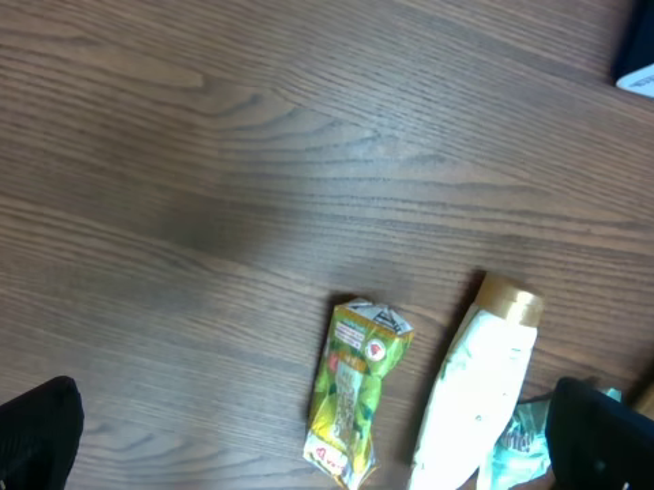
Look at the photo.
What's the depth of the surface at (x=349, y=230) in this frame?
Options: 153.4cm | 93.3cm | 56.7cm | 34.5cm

34.5cm

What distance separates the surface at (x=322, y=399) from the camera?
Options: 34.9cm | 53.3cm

34.9cm

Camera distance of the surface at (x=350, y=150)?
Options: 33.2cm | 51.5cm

33.2cm

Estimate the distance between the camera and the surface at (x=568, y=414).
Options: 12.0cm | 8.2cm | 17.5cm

8.2cm

